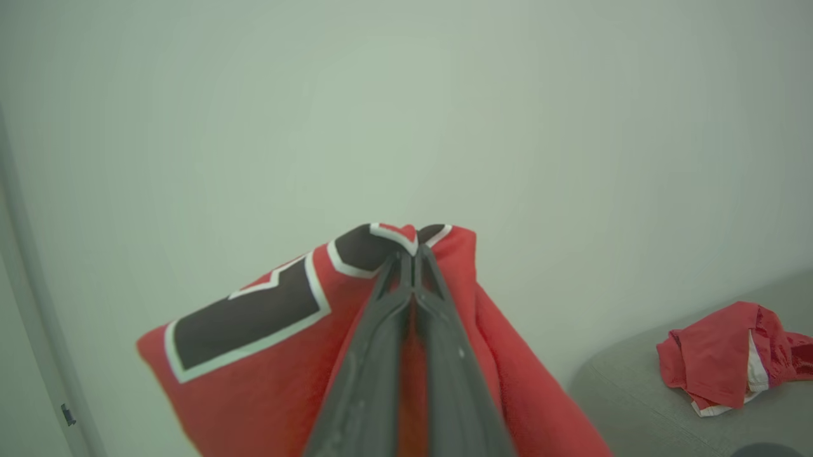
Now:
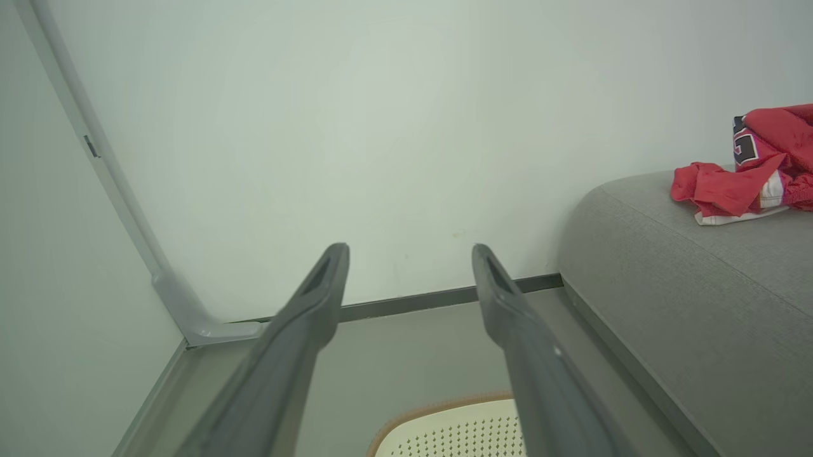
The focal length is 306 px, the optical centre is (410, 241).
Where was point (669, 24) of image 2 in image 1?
[604, 215]
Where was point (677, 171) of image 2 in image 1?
[659, 347]
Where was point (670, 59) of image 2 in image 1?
[613, 240]
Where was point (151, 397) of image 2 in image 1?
out of view
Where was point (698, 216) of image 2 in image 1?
[695, 405]
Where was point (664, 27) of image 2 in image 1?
[600, 219]
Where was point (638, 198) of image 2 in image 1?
[630, 381]
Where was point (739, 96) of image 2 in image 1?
[682, 254]
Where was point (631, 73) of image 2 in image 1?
[584, 257]
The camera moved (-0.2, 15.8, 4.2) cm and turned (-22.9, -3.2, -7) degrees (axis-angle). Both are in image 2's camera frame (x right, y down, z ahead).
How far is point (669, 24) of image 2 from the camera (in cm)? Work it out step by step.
Match in image 1: (604, 215)
Lens distortion: too large to triangulate
Depth by eye ≈ 55.0 cm
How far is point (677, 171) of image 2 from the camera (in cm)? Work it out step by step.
Match in image 1: (659, 347)
Lens distortion: too large to triangulate
Depth by eye ≈ 52.6 cm
